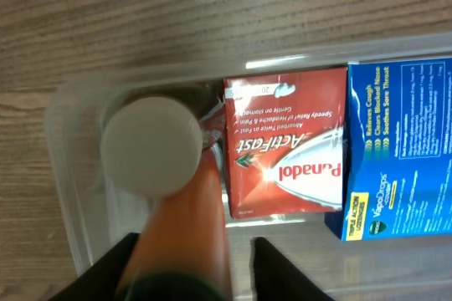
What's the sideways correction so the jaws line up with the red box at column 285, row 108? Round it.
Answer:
The arm's lateral step to align the jaws with the red box at column 285, row 108 is 0.05 m right.
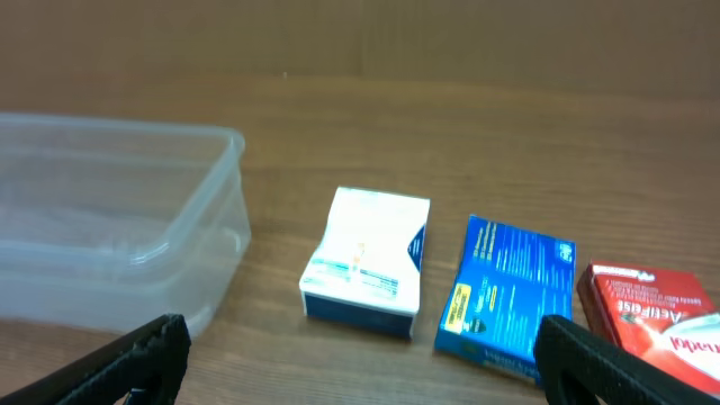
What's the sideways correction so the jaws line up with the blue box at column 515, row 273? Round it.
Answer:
The arm's lateral step to align the jaws with the blue box at column 515, row 273 is 0.11 m right.
